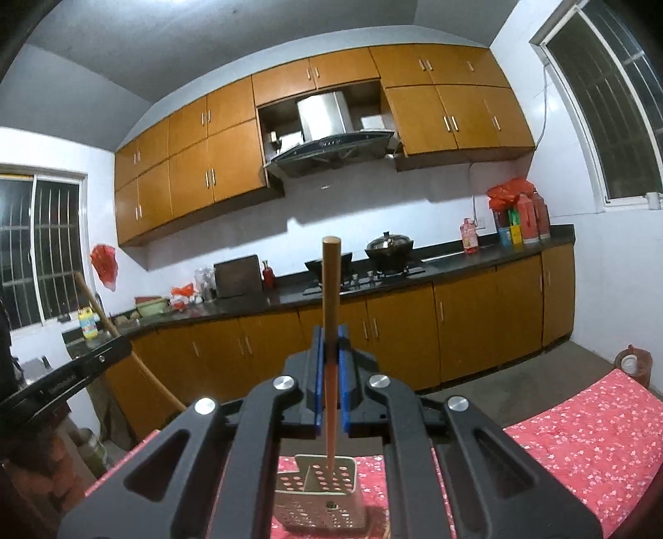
For this photo, is the point at <215, 316> or the point at <380, 124> closer to the camera? Tell me briefly.
Looks like the point at <215, 316>.
For this photo, is the point at <494, 270> or the point at <160, 347> closer to the camera? Tell me briefly.
Looks like the point at <494, 270>.
For this photo, is the point at <450, 319> or the point at <347, 258> closer to the camera? Tell me briefly.
Looks like the point at <450, 319>.
I'd like the distance from the camera to the point at <149, 350>. Answer in m. Tell me briefly.
About 1.41 metres from the camera.
